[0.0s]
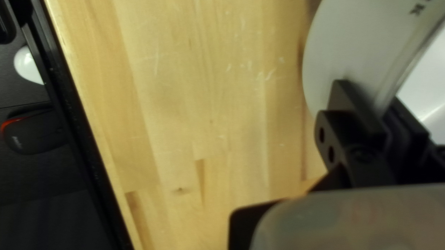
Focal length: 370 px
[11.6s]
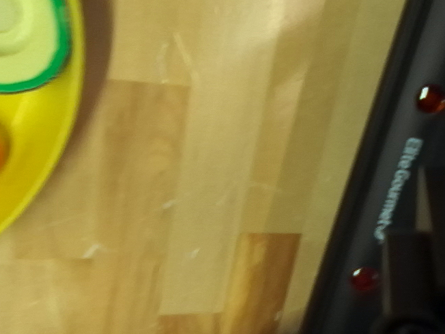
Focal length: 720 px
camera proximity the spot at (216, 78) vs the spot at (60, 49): spot at (60, 49)
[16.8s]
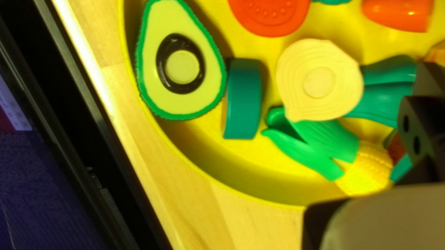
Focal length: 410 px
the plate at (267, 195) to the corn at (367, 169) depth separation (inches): 6.9
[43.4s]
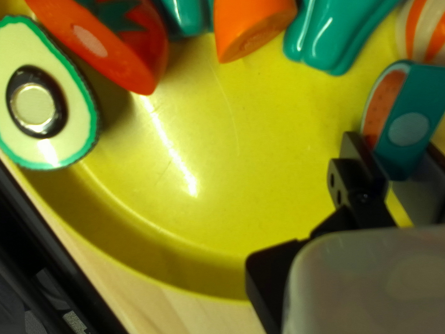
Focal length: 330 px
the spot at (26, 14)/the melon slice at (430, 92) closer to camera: melon slice at (430, 92)
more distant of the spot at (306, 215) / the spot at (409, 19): spot at (306, 215)
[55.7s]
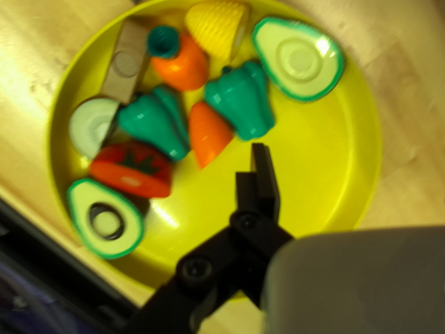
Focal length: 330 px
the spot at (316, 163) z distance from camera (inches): 10.8
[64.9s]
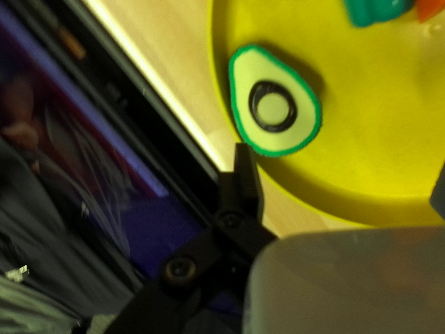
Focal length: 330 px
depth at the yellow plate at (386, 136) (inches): 8.6
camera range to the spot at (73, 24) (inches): 7.8
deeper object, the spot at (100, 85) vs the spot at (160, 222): spot at (160, 222)
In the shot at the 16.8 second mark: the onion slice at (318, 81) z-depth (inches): 9.2
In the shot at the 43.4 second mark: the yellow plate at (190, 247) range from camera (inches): 7.8
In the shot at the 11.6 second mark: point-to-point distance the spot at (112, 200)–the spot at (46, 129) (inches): 2.2
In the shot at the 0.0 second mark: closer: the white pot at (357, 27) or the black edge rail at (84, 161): white pot
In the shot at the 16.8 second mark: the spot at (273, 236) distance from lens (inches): 3.8
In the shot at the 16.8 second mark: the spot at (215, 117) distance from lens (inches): 10.4
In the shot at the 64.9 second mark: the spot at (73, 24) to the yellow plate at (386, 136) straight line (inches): 8.3
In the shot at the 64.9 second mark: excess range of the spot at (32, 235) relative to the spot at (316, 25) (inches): 14.5
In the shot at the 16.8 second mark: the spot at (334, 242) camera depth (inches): 2.8
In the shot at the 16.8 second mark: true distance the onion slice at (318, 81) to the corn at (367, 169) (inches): 5.5
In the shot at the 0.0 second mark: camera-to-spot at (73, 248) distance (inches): 38.3
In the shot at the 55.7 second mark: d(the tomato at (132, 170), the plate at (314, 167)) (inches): 5.9
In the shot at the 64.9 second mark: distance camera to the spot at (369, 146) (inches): 8.7
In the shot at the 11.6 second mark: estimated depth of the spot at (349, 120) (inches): 14.1
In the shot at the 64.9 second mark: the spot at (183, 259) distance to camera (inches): 3.7
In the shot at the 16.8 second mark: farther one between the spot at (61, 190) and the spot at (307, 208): spot at (61, 190)
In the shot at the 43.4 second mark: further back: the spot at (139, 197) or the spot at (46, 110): spot at (139, 197)
